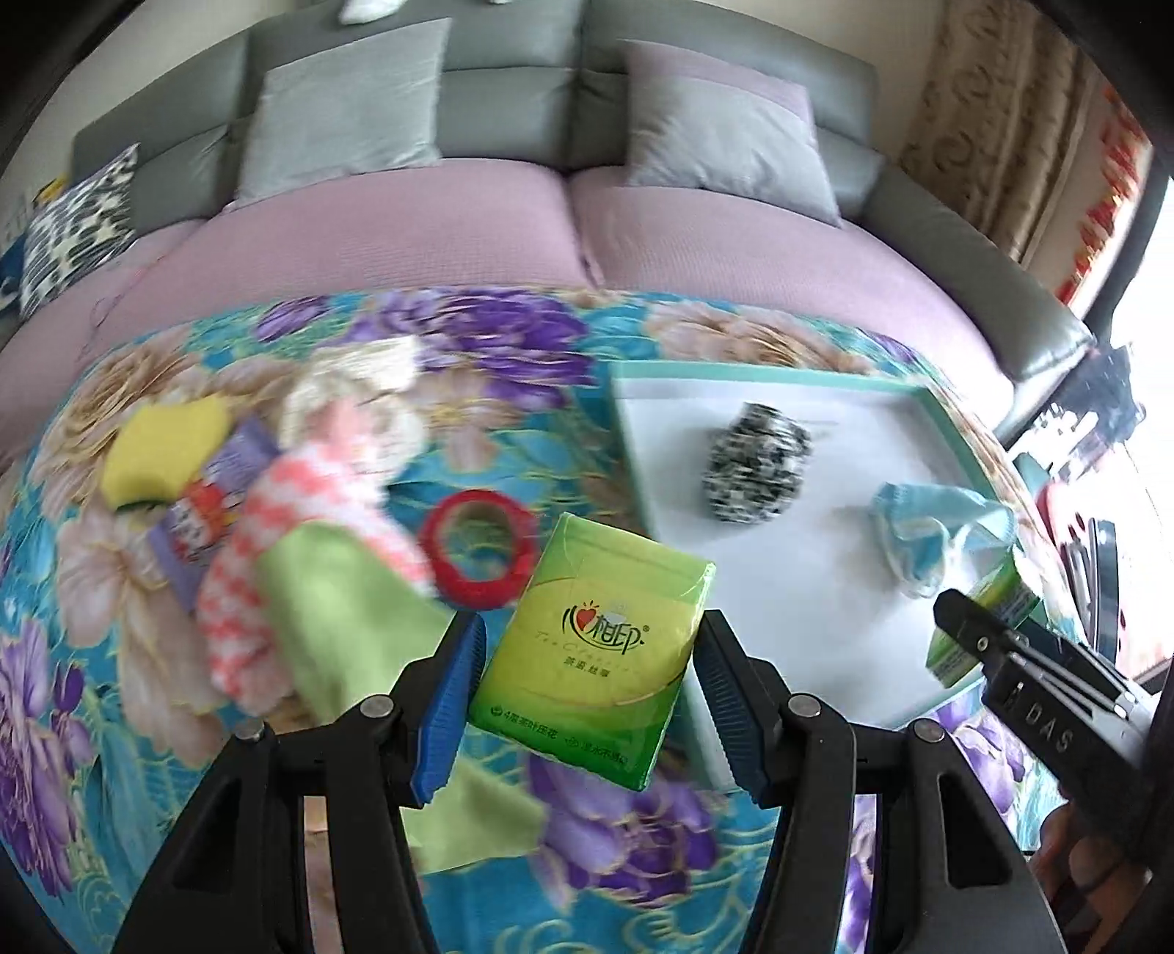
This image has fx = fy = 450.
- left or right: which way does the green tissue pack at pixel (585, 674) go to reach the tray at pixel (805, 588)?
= right
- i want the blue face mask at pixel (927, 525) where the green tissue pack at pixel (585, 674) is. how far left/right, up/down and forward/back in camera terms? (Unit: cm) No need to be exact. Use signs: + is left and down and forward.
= (+20, +3, -11)
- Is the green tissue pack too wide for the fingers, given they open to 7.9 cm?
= No
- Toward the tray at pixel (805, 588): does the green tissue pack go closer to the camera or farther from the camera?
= farther
